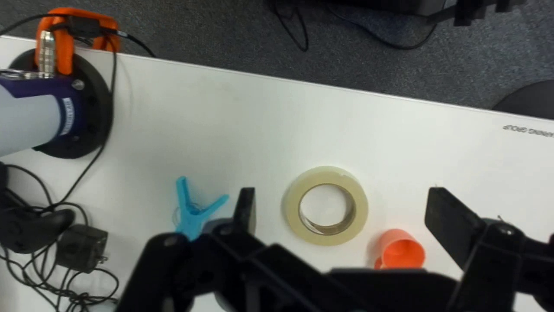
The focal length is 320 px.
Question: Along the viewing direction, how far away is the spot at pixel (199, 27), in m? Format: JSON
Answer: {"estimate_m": 1.17}

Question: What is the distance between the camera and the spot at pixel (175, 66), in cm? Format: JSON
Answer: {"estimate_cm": 45}

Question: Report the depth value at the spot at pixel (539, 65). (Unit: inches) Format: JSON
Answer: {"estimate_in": 43}

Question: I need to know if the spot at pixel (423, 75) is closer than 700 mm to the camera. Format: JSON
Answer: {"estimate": false}

